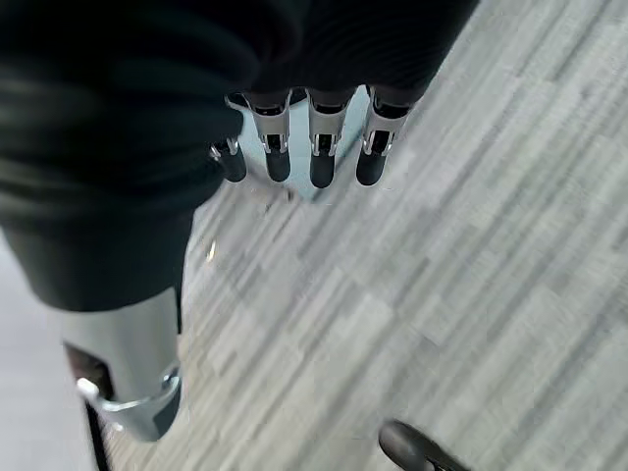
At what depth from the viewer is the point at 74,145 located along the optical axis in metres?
0.044

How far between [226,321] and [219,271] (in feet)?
0.632

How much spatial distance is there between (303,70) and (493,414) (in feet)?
2.418

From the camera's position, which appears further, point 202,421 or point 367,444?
point 202,421

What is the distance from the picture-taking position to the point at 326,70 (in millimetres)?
79

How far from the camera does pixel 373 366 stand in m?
0.757

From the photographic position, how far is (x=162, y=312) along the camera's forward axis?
6.7 cm

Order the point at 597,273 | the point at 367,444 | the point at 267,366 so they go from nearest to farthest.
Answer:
the point at 597,273 < the point at 367,444 < the point at 267,366

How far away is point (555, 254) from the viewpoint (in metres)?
0.608

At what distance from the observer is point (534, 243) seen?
0.629 meters

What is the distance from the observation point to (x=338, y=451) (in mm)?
763

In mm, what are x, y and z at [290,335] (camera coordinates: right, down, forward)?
(-22, 255, 927)

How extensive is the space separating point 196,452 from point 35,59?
130.3 centimetres

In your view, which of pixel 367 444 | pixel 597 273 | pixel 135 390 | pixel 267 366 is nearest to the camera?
pixel 135 390

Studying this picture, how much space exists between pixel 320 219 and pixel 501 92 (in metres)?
0.539

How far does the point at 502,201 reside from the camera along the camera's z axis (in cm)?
67.5

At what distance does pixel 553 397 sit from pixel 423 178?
524mm

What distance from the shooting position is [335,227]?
901 mm

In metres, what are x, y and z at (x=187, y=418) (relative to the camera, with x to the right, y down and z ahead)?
(-0.402, 0.614, 1.133)

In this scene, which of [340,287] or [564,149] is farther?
[340,287]

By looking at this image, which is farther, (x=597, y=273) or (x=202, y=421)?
(x=202, y=421)

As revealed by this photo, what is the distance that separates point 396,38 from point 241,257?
1.069 metres

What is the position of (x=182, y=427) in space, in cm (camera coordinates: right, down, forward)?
(-42.7, 65.2, 114.3)
